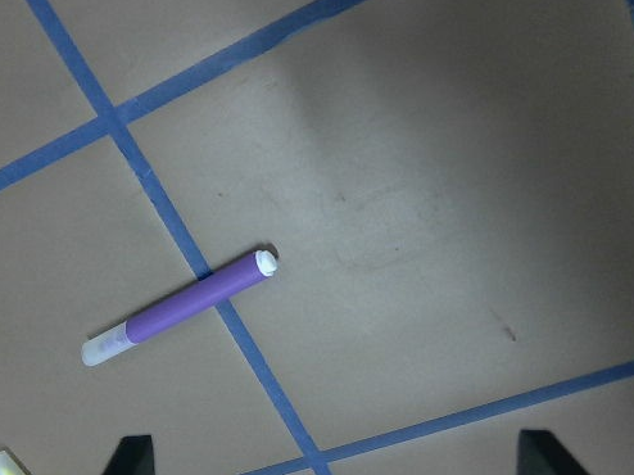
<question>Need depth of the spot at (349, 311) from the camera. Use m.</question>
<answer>~0.331 m</answer>
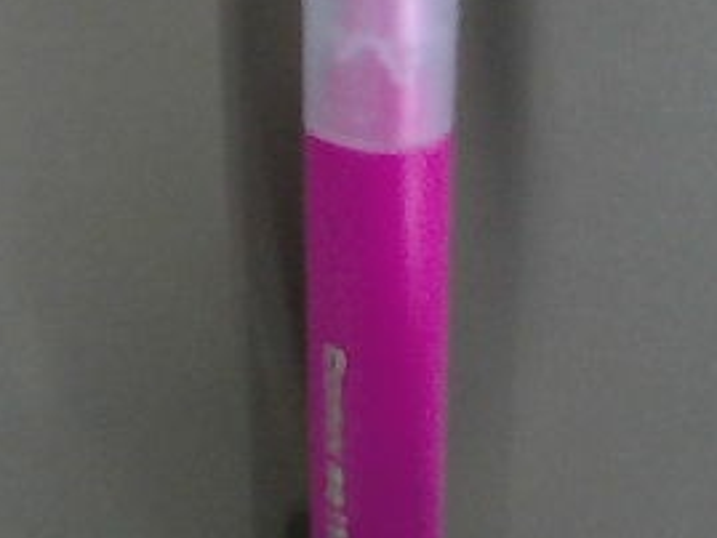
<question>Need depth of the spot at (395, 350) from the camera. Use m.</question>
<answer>~0.129 m</answer>
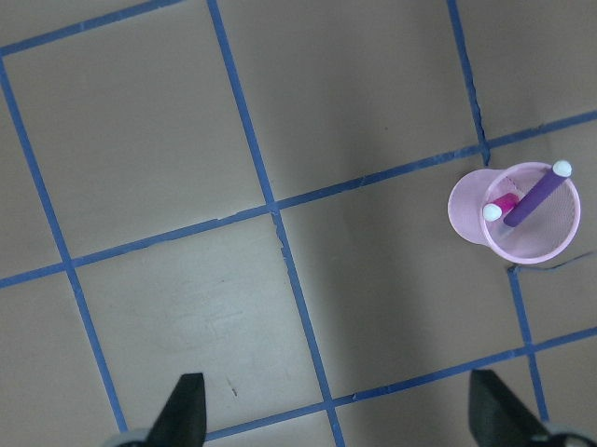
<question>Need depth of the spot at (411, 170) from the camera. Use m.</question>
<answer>~0.478 m</answer>
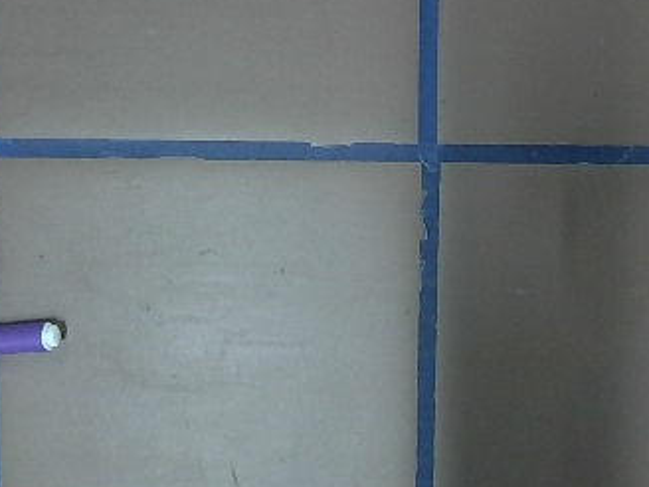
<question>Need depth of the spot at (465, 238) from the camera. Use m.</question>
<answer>~0.487 m</answer>
